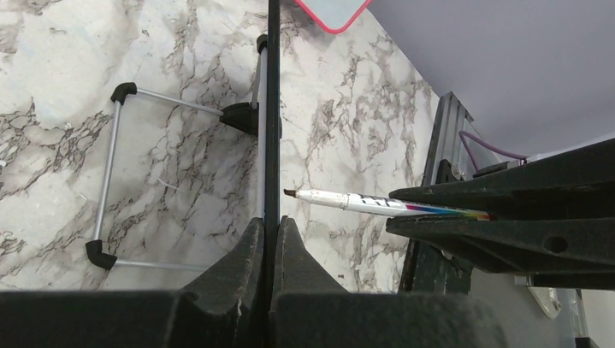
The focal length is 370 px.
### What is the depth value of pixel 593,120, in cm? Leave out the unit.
77.2

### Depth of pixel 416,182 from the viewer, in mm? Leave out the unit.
603

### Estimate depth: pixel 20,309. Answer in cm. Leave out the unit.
3.2

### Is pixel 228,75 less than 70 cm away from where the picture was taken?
Yes.

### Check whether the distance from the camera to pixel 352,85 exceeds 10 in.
Yes.

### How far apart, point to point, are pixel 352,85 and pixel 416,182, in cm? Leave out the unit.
18.6

